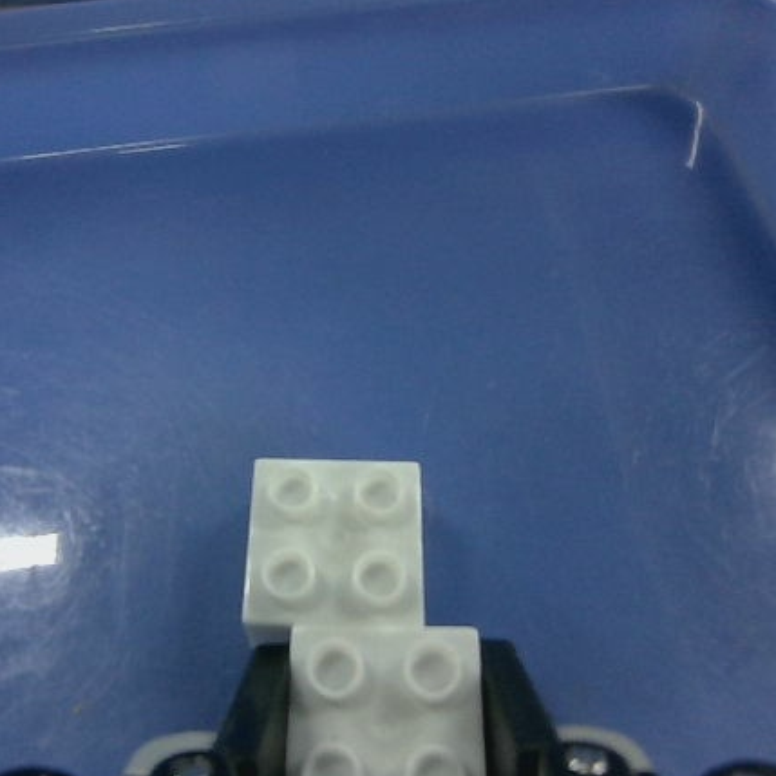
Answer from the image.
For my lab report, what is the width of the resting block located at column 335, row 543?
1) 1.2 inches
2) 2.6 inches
1)
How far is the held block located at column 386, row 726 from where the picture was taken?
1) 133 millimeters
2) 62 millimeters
1)
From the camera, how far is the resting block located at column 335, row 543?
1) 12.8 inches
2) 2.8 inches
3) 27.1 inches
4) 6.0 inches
4)
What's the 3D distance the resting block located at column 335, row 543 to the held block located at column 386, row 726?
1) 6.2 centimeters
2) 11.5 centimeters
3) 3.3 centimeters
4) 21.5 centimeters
3)
